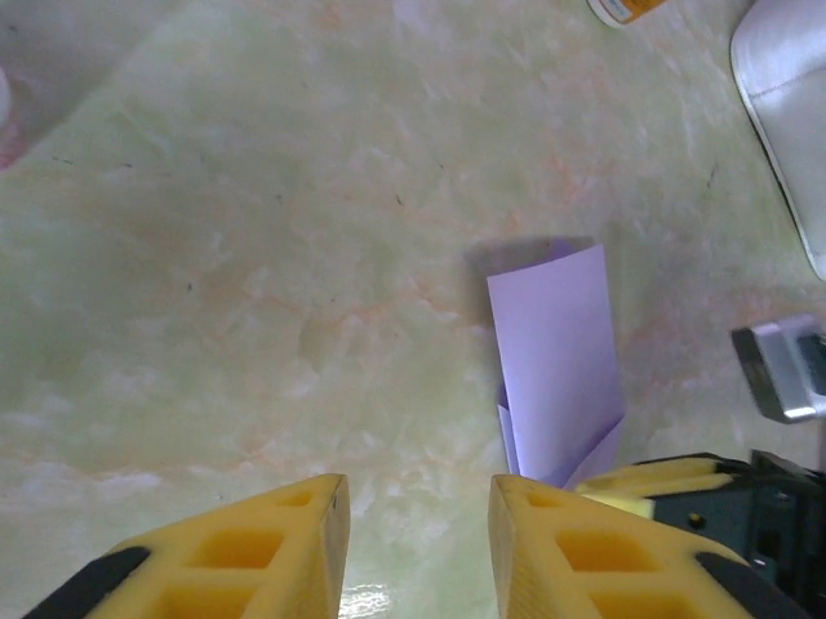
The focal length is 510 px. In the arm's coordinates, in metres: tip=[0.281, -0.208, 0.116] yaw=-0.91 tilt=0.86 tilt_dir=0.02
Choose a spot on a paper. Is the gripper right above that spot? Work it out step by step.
Paper: at (553, 348)
Spot straight below the gripper: (256, 424)
Gap right in the picture ~ 0.138 m
Gap up in the picture ~ 0.033 m
Picture right, in the arm's axes = (cos(yaw), sin(yaw)) = (cos(-0.91), sin(-0.91)) = (0.614, -0.790)
Picture up, in the arm's axes = (-sin(yaw), cos(yaw)) = (0.790, 0.614)
Move = gap right * picture right + gap up * picture up = 0.138 * (0.614, -0.790) + 0.033 * (0.790, 0.614) = (0.111, -0.089) m
New position = tip + move = (0.281, -0.208) + (0.111, -0.089) = (0.392, -0.297) m
Distance to move = sqrt(0.111**2 + (-0.089)**2) = 0.142 m
Lined up (within 0.02 m)? 0.142 >= 0.02, so no
